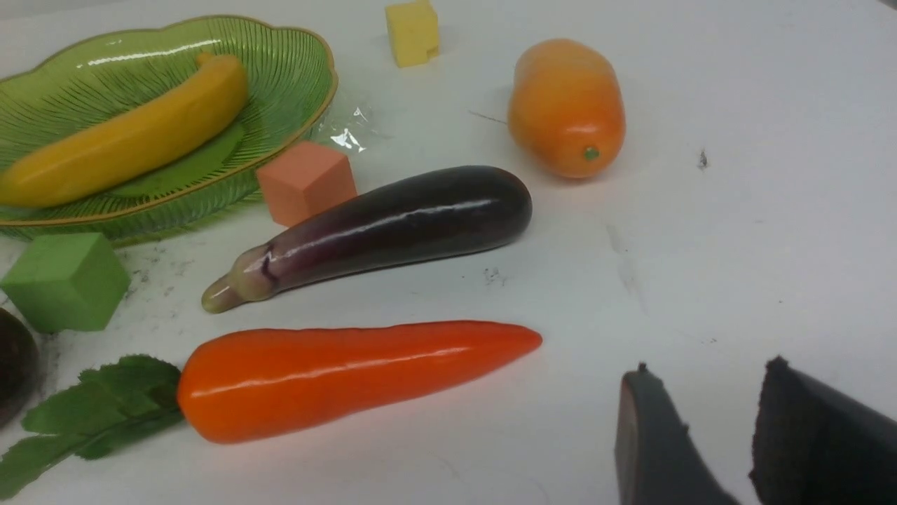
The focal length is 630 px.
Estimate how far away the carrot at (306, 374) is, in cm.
25.6
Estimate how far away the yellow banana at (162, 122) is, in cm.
37.7
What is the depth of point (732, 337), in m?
0.284
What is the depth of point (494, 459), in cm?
24.9
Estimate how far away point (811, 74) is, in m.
0.437
